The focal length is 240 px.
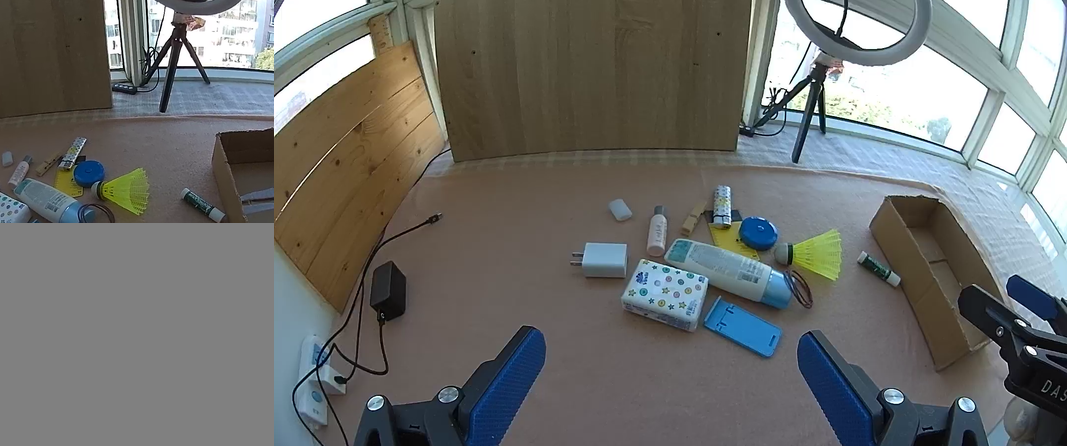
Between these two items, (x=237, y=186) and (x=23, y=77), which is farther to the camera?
(x=23, y=77)

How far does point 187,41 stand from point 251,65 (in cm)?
26.8

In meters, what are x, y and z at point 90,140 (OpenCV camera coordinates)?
(-0.088, 0.054, 0.457)

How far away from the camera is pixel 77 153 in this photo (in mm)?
415

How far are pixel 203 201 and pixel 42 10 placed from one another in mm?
484

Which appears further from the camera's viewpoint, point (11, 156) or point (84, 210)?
point (11, 156)

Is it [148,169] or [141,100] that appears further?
[141,100]

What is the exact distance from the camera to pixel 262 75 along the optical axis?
25.78 inches

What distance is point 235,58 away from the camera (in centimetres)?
66.3

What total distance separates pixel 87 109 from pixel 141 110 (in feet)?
0.413

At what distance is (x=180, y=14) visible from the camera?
0.478m

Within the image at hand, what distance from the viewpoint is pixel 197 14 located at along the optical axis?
0.452m

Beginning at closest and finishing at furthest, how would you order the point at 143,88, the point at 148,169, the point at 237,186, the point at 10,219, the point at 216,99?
the point at 10,219 < the point at 237,186 < the point at 148,169 < the point at 216,99 < the point at 143,88

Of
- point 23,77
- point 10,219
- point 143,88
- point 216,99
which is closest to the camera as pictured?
point 10,219

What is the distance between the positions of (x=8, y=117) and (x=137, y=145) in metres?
0.359

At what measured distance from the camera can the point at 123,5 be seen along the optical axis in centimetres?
54.2

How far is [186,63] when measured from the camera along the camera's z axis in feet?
2.232

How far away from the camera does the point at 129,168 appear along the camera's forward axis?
38.5 cm

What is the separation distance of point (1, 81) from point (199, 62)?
1.594 ft

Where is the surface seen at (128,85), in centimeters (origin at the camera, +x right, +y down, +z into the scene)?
(-2.2, -6.7, 62.3)

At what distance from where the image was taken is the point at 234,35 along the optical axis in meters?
0.630

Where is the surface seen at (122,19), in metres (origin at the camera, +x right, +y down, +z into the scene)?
(-0.033, -0.226, 0.561)

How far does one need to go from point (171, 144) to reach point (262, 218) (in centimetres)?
20.6
